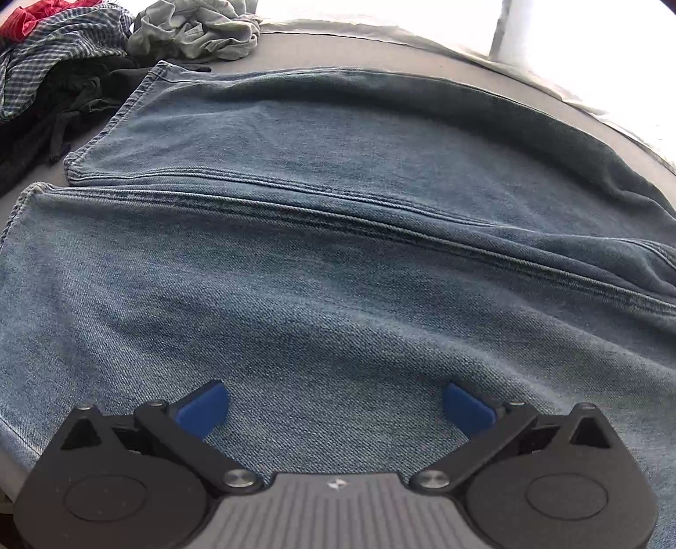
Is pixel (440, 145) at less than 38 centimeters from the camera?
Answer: yep
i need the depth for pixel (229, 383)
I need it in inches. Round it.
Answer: 6 inches or so.
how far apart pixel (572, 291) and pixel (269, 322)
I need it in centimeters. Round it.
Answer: Estimated: 18 centimeters.
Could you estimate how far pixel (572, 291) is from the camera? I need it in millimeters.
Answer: Around 168 millimeters.
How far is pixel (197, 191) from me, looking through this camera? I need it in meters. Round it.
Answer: Pixel (197, 191) sits about 0.20 meters away.
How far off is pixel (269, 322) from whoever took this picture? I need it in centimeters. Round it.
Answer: Looks like 16 centimeters.
